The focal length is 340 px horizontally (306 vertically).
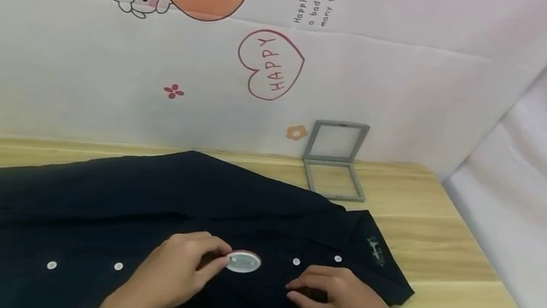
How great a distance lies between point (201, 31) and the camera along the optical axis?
523 millimetres

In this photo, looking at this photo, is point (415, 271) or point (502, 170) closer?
point (415, 271)

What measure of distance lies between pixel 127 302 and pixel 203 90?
1.318 feet

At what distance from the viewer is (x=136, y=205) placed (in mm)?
559

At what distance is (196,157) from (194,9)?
316mm

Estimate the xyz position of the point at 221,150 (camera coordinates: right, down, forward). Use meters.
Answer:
(-0.109, -0.008, 0.704)

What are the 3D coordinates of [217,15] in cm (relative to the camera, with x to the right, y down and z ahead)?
(-8.3, -22.7, 50.6)

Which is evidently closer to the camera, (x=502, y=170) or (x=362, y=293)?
(x=362, y=293)

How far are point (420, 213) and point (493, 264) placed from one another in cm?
15.6

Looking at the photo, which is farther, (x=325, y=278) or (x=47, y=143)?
(x=47, y=143)

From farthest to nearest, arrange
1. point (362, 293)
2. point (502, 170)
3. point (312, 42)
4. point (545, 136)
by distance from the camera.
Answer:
point (502, 170) → point (545, 136) → point (312, 42) → point (362, 293)

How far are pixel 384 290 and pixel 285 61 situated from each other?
43.0cm

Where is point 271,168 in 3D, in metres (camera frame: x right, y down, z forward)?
(-0.006, 0.033, 0.705)

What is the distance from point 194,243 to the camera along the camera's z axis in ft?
1.199

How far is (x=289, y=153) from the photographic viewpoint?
0.737 m

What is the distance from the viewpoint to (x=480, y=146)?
0.745 m

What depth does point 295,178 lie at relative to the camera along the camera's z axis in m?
0.697

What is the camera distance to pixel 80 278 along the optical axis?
0.457 meters

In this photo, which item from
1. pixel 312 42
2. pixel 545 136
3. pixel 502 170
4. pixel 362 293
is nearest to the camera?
pixel 362 293

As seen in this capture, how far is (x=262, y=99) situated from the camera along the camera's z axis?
63.1 centimetres

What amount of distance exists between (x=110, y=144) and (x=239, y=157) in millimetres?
257

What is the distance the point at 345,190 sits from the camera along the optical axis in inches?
27.79

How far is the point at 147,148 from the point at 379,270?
484 mm
